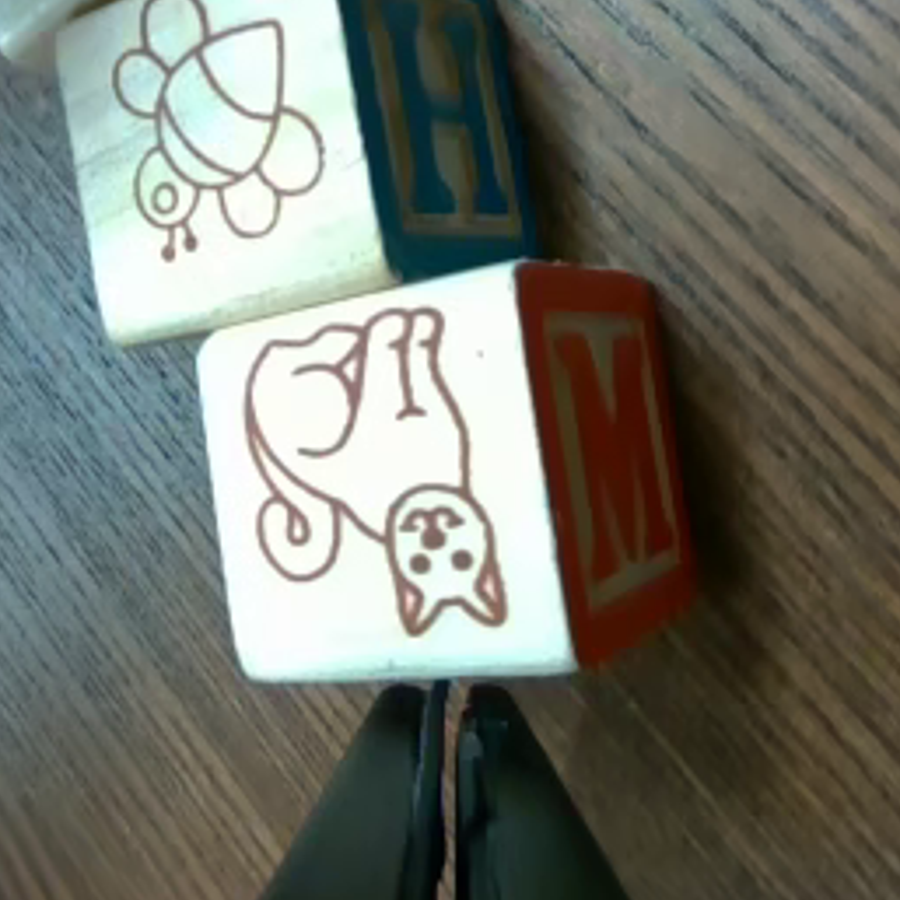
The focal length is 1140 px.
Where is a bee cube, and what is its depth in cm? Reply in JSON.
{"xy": [285, 85], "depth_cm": 9.0}
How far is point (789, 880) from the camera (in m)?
0.104
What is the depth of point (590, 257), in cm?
10.9
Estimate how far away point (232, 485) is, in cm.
9.1
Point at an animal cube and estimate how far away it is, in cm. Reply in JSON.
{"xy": [453, 537], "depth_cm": 8.2}
